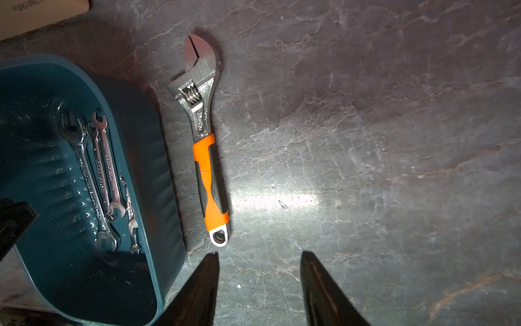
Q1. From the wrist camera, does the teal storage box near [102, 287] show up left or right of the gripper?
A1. Left

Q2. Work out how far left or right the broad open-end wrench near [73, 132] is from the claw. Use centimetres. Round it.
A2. Left by 22 cm

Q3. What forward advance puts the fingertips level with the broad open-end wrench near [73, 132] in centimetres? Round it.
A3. 14 cm

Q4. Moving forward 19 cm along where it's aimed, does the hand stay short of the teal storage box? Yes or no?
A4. No

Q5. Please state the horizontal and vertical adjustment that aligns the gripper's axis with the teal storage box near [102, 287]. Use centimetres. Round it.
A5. Left by 20 cm / down by 15 cm

